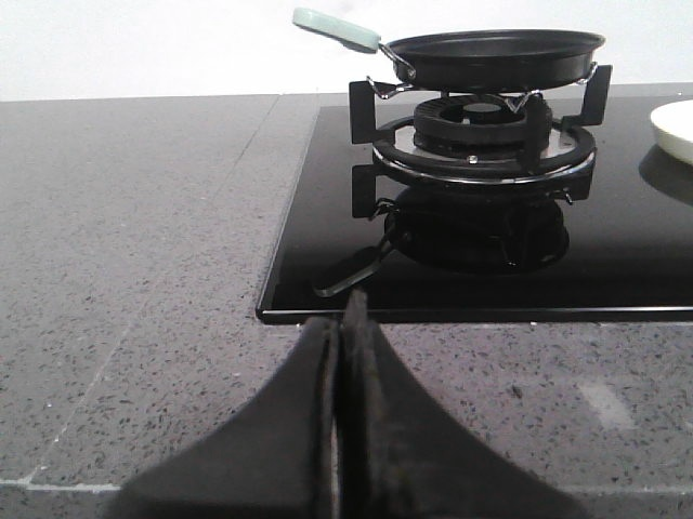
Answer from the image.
Pixel (115,393) — depth?
=> 21.1 cm
When you look at this picture and think about how far things are from the camera, which would you say is nearer, pixel (511,444) or pixel (493,159)?
=> pixel (511,444)
Pixel (138,322) — depth?
=> 25.3 cm
So how far away from us is pixel (561,382) in this picture?
=> 20.7 cm
Say the depth of pixel (367,100).
=> 41.9 cm
